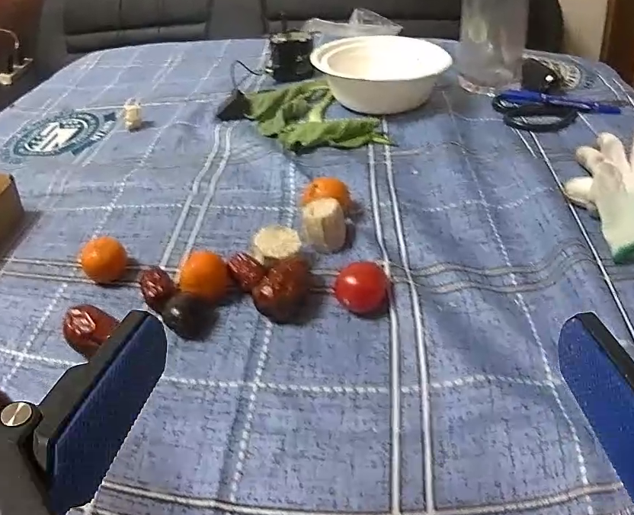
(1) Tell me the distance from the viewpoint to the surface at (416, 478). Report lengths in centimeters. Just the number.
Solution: 18.9
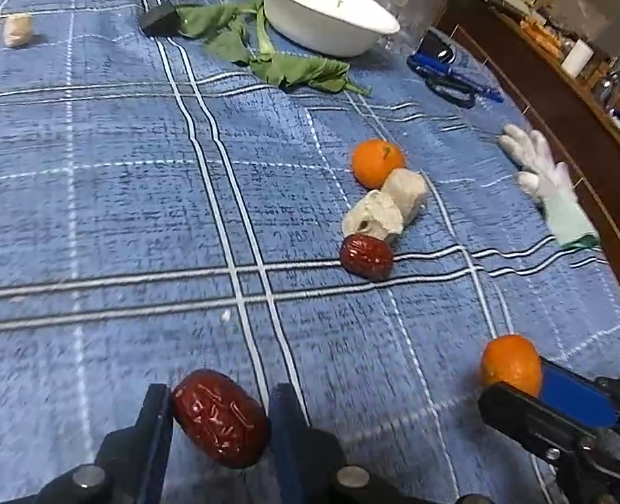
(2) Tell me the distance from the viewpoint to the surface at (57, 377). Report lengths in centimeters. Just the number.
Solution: 12.7
